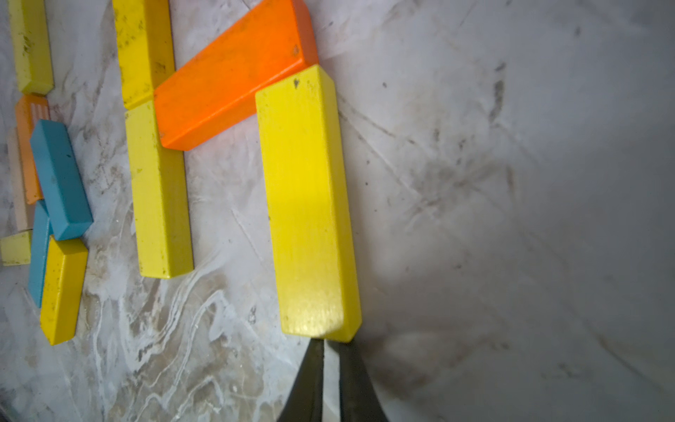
The sideways and vertical offset from the gripper's axis to the yellow plank at pixel x=307, y=196 is 1.0 centimeters to the left and 5.4 centimeters up.
The remaining forward travel before the fingers are even with the yellow plank at pixel x=307, y=196 is 1.4 centimeters.
